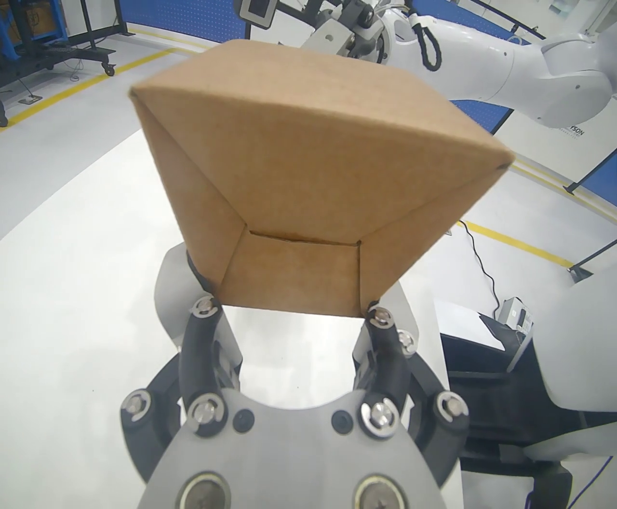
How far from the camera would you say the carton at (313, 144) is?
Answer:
5.2 cm
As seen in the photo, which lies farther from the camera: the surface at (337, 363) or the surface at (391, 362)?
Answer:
The surface at (337, 363)
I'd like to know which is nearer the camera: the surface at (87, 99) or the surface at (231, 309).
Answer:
The surface at (231, 309)
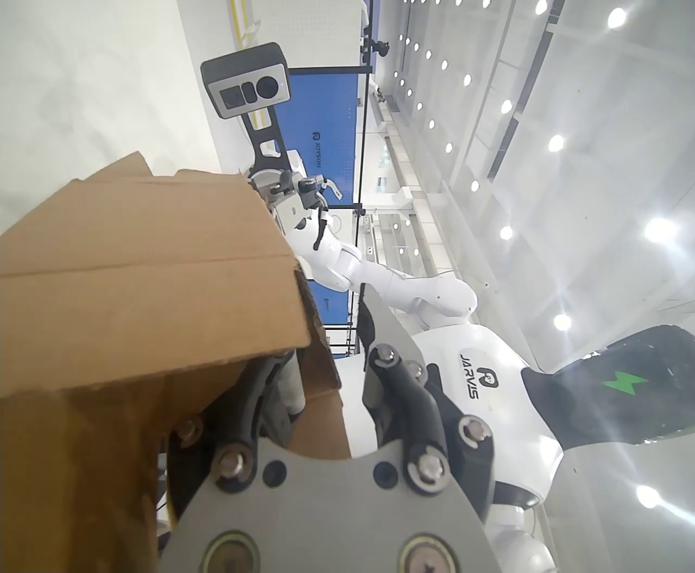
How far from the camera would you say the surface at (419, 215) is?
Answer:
637.5 cm
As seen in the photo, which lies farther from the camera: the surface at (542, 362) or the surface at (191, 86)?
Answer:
The surface at (542, 362)
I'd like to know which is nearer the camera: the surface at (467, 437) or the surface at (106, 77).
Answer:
The surface at (467, 437)
